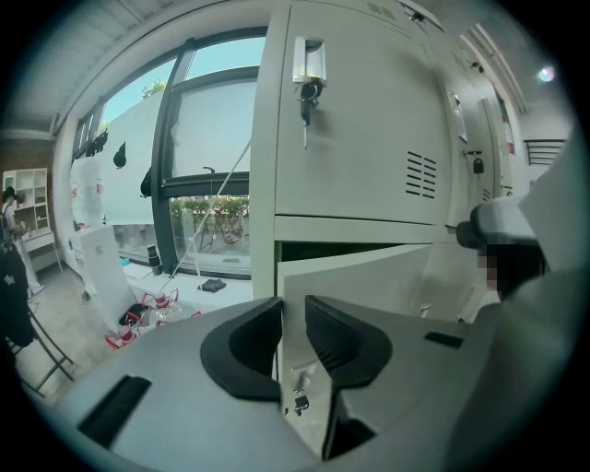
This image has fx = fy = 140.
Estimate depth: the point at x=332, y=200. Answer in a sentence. The distance between the lens and the point at x=332, y=200 is 15.9 cm.
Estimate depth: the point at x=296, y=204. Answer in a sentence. The distance between the lens and the point at x=296, y=204 is 15.9 cm.
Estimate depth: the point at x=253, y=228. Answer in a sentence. The distance between the lens and the point at x=253, y=228 is 16.2 cm.
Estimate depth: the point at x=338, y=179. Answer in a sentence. The distance between the lens and the point at x=338, y=179 is 15.4 cm.
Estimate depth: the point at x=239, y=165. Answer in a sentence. The distance between the lens and the point at x=239, y=165 is 80.8 cm.
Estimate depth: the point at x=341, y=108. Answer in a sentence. The distance between the lens and the point at x=341, y=108 is 13.2 cm.
